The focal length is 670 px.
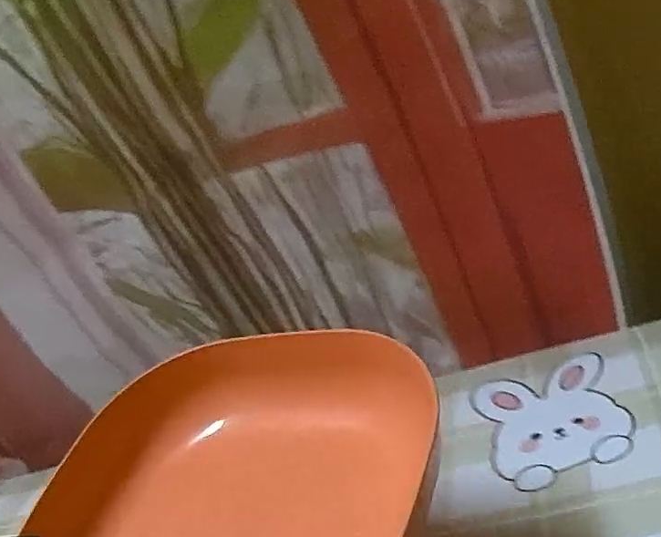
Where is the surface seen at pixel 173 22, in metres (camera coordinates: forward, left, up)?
(0.337, 0.080, 0.131)

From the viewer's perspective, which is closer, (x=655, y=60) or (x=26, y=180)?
(x=655, y=60)

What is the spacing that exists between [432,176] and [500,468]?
0.516 feet

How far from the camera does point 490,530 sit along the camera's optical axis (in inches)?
10.90

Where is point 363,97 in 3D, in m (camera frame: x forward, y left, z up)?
(0.351, -0.016, 0.090)

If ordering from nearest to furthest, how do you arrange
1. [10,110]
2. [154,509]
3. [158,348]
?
[154,509] < [10,110] < [158,348]

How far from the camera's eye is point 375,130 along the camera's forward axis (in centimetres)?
35.9

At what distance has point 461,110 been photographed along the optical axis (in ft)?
1.136

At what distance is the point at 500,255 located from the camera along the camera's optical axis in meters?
0.382

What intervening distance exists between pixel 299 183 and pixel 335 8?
101 millimetres

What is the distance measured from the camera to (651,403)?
0.988ft

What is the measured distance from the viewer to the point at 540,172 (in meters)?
0.354

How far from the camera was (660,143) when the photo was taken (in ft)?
1.139

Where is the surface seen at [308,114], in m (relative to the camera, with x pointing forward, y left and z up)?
(0.360, 0.012, 0.082)

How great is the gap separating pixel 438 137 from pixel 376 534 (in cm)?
23.2

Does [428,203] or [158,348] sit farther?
[158,348]

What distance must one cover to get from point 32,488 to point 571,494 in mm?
405

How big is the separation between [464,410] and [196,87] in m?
0.224

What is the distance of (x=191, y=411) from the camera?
0.241 meters

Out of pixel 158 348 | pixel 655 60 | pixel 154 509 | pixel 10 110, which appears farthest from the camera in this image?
pixel 158 348

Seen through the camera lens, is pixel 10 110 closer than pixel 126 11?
No

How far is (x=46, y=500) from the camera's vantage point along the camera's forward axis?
0.205 metres

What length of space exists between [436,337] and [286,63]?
0.623 ft
